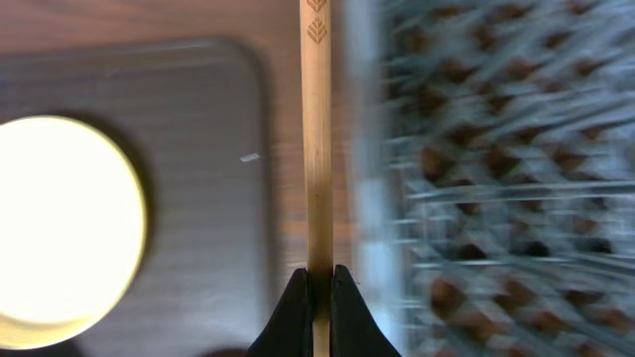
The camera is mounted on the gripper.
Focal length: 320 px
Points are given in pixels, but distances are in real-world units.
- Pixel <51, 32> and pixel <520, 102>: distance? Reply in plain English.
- They're about 16.7 inches apart.
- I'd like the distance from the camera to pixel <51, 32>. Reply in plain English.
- Estimated at 11.7 inches.
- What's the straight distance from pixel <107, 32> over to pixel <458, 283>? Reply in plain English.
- Best guess: 14.9 inches.
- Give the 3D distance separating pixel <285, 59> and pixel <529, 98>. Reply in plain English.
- Around 8.3 inches.
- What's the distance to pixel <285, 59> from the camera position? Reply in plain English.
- The camera is 11.3 inches from pixel <285, 59>.
